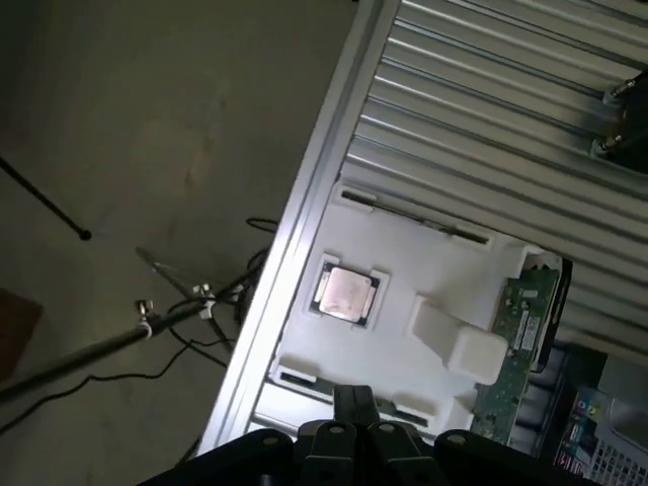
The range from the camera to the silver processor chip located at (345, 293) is 35.4 centimetres.
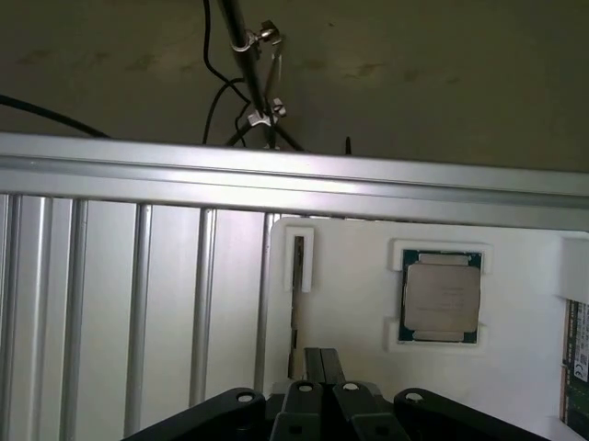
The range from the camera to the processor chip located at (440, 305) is 20.2 centimetres.
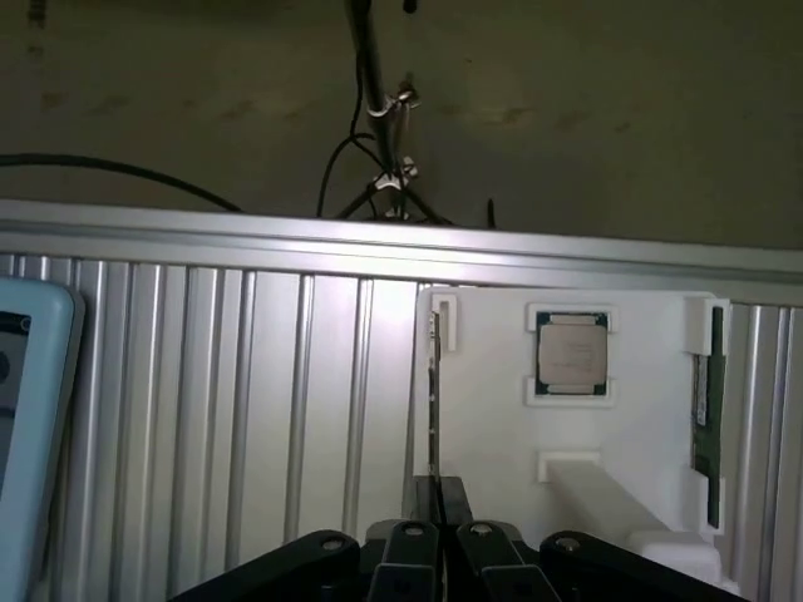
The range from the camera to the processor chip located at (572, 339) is 31.0 centimetres.
